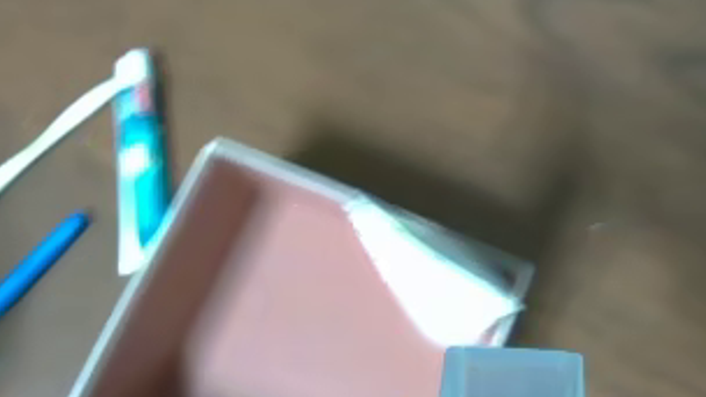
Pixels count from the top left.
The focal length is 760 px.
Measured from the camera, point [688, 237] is 46.0 cm away.
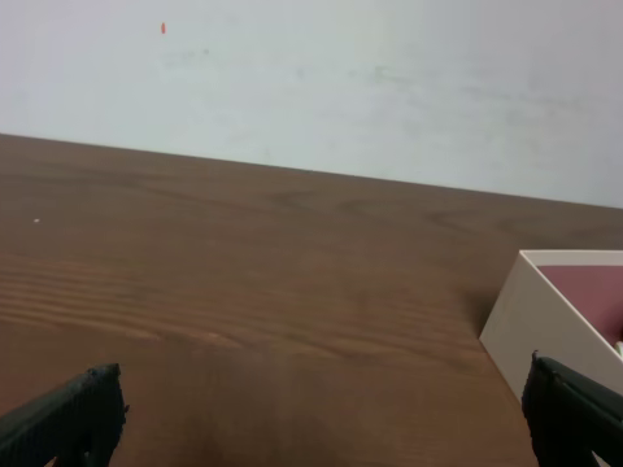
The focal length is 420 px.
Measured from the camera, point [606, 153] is 59.2 cm away.
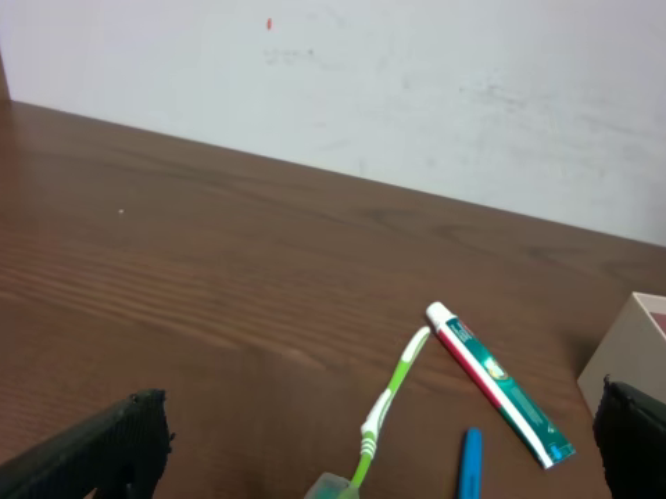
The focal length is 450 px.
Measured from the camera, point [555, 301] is 43.4 cm away.
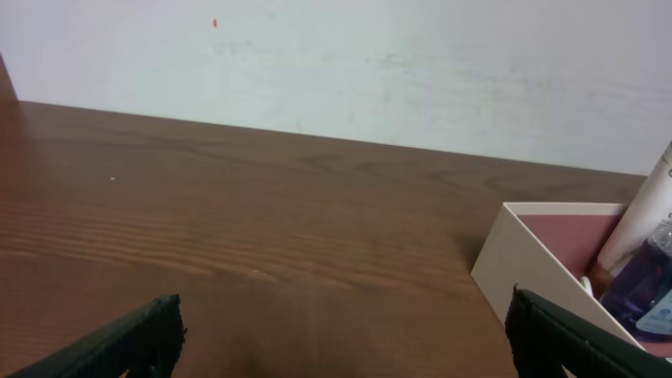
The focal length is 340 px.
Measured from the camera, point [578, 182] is 58.7 cm away.
